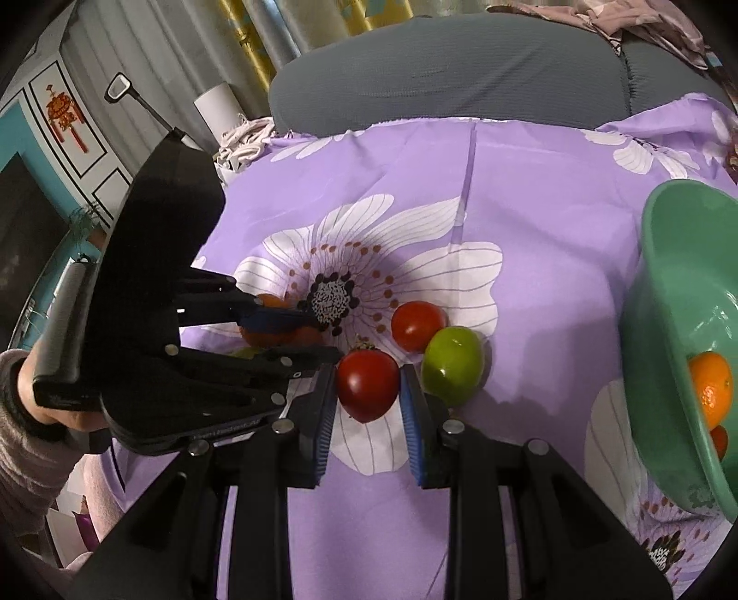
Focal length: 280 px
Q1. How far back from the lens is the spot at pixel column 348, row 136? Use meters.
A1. 0.408 m

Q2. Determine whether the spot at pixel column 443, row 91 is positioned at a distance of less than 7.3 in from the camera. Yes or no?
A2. no

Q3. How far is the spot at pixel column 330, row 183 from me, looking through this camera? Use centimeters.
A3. 32.8 cm

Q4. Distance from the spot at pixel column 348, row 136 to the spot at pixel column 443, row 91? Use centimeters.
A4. 18.8 cm

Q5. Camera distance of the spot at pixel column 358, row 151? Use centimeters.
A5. 36.2 cm

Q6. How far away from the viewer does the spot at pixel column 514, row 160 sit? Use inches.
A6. 10.0 in

